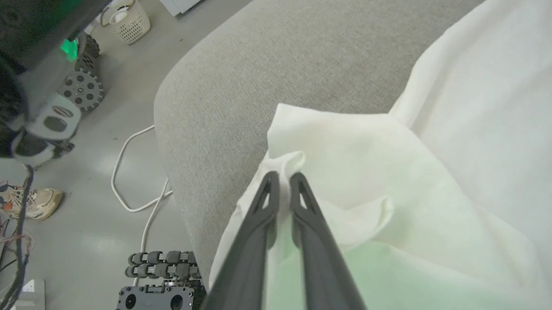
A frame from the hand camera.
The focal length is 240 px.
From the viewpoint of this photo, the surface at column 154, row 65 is one hundred five centimetres away.
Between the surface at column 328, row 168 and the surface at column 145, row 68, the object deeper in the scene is the surface at column 145, row 68.
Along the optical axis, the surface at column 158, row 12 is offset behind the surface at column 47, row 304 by sixty-three centimetres.
